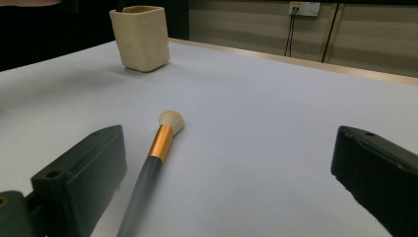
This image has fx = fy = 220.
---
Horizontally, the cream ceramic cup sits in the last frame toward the left.
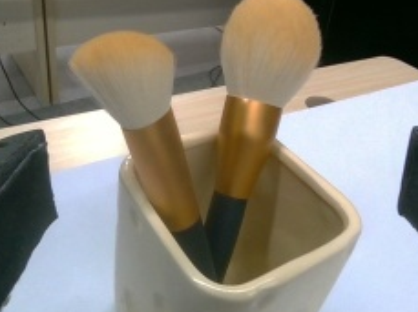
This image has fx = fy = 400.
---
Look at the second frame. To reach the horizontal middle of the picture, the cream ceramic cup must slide left.
